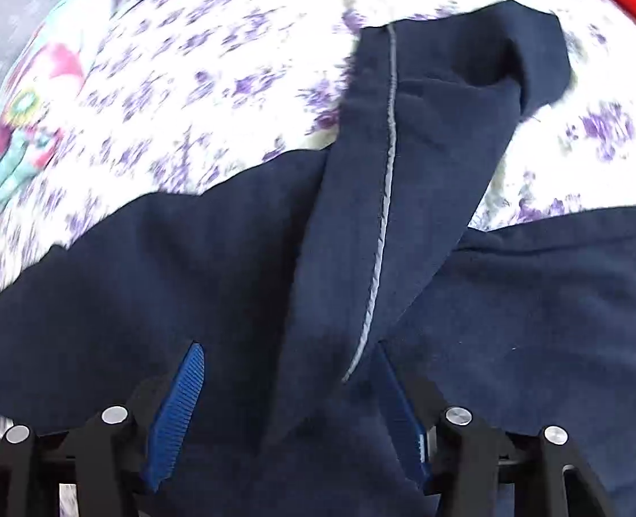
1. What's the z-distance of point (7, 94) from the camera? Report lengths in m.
~0.394 metres
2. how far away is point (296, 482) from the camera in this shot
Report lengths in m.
~0.151 metres
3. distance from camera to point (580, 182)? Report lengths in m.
~0.147 metres
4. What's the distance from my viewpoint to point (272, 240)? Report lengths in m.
~0.187 metres
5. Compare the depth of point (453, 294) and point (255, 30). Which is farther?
point (255, 30)
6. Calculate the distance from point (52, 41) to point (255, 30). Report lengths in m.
~0.432 metres
